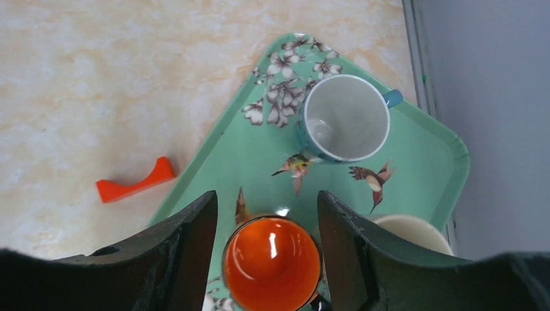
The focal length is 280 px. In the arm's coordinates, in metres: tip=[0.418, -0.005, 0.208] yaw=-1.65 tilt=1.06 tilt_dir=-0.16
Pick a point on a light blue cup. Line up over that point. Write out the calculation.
Light blue cup: pixel (342, 120)
Going straight down, the gripper lands at: (247, 203)
Offset right in the image ≈ 0.104 m
Offset up in the image ≈ 0.094 m
Image right, in the arm's axes = (cos(yaw), sin(yaw)) = (cos(-1.65), sin(-1.65)) = (-0.079, -0.997)
Image up, in the arm's axes = (-sin(yaw), cos(yaw)) = (0.997, -0.079)
Move = offset right × image right + offset up × image up = 0.104 × (-0.079, -0.997) + 0.094 × (0.997, -0.079) = (0.086, -0.111) m
Target = tip + move = (0.418, -0.005) + (0.086, -0.111) = (0.504, -0.116) m
Distance to move = √(0.086² + (-0.111)²) = 0.140 m
Lined up to begin with (within 0.02 m)? 0.140 ≥ 0.02, so no
